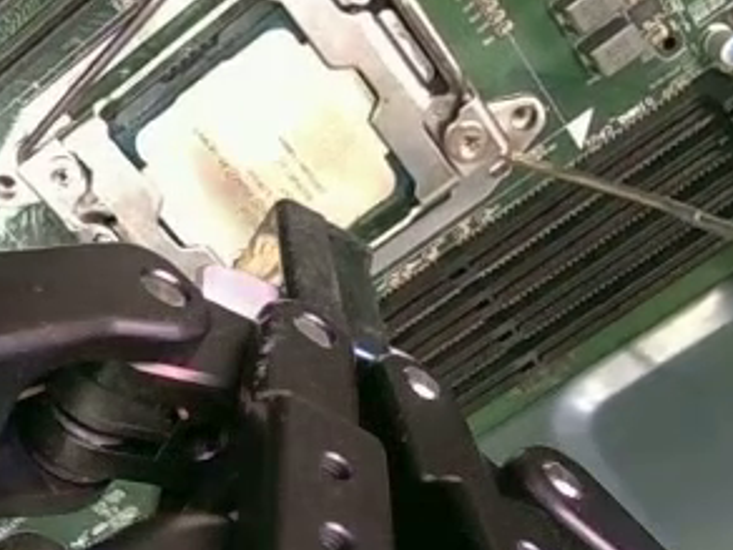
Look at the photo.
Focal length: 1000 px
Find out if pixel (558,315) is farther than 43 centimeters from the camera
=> No.
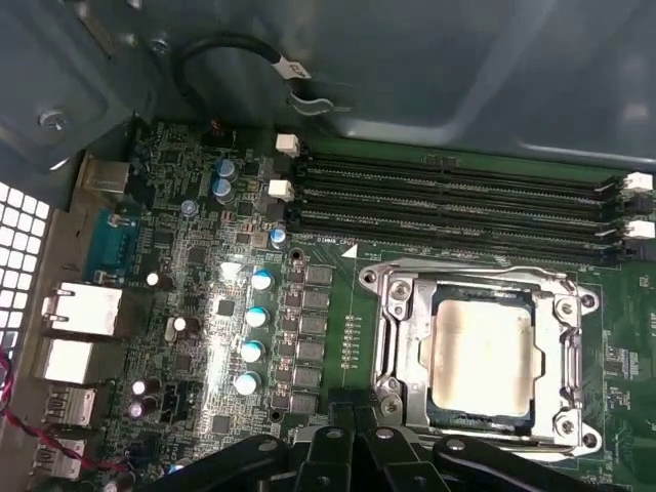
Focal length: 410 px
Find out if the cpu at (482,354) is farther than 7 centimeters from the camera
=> Yes.
